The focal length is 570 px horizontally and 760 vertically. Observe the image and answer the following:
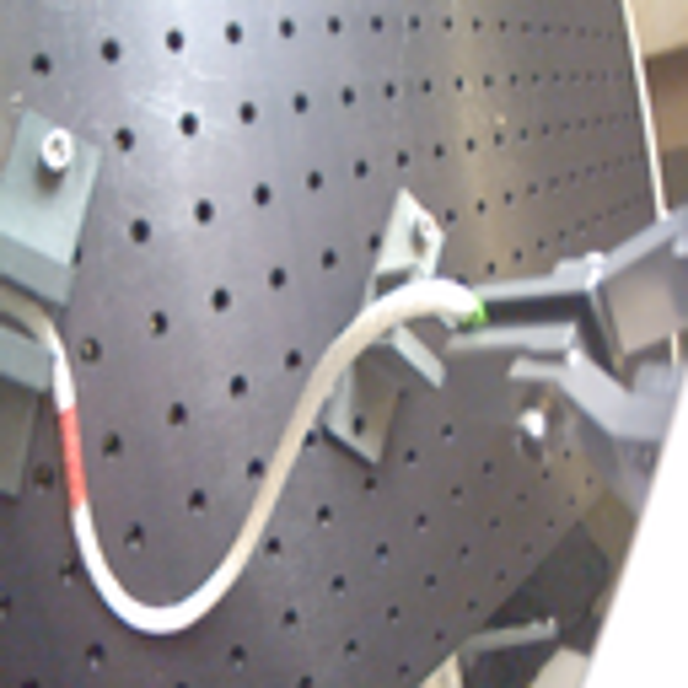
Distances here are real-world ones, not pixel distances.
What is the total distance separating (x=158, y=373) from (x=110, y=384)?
17 millimetres

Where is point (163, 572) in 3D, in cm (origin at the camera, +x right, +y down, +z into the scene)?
(-6.4, 5.9, 18.4)

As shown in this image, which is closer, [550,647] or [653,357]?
[653,357]

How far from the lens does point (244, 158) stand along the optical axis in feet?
0.665

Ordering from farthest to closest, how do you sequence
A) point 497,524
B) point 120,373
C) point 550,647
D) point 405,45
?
point 550,647 > point 497,524 > point 405,45 > point 120,373

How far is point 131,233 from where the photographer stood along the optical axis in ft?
0.641

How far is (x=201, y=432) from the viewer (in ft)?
0.634

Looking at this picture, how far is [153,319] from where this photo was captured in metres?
0.196

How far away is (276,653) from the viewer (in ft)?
0.688

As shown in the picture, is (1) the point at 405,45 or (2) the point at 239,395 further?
(1) the point at 405,45

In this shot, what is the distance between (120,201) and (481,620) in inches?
9.18

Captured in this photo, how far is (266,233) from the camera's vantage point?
0.684ft

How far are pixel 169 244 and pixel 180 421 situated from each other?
0.154 feet

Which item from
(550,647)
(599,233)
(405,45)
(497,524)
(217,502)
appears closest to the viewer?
(217,502)

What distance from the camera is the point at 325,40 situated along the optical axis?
224 mm

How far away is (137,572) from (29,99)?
123 millimetres

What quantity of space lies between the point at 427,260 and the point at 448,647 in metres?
0.146

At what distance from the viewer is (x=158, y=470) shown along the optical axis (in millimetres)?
183

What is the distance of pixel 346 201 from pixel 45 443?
13.6 centimetres

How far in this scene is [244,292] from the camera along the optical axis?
203 mm

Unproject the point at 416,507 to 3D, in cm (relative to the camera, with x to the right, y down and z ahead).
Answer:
(3.1, 5.5, 25.4)

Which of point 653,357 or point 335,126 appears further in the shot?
point 653,357

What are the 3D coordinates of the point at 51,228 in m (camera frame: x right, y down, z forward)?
(-0.093, -0.028, 0.158)
